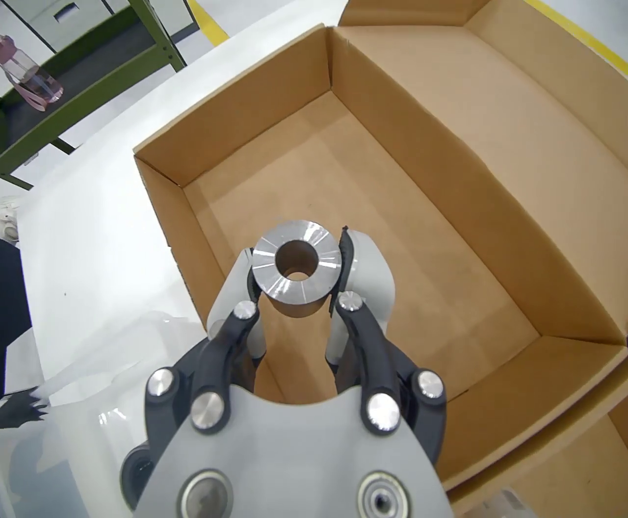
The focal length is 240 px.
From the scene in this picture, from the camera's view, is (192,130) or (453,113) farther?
(192,130)

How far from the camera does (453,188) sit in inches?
6.85

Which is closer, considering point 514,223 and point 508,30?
point 514,223

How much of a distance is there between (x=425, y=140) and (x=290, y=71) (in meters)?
0.141

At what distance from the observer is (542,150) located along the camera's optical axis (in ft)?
0.525

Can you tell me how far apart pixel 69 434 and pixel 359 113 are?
17.87 inches

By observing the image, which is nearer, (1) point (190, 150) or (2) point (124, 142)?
(1) point (190, 150)

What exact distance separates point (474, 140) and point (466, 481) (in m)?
0.201

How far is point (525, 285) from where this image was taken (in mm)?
157

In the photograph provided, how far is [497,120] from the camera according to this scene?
165mm

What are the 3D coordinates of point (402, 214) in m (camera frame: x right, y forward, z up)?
(0.087, 0.209, 0.030)

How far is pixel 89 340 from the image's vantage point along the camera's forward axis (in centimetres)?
24.6

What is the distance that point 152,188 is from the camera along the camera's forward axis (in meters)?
0.201

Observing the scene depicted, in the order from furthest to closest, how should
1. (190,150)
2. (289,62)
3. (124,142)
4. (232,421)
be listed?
(124,142) > (190,150) > (289,62) > (232,421)

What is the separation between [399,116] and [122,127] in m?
0.357

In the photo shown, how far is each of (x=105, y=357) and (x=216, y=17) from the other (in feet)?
5.911

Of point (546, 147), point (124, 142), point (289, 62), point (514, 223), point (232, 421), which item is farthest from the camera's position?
point (124, 142)

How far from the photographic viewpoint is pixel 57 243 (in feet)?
0.949

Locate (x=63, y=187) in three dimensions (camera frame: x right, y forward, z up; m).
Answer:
(-0.338, 0.311, 0.083)

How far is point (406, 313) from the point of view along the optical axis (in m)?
0.188

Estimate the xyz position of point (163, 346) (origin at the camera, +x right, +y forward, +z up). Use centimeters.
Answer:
(-13.8, 22.5, -9.7)

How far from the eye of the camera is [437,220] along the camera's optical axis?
201 millimetres

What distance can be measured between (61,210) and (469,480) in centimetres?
49.0
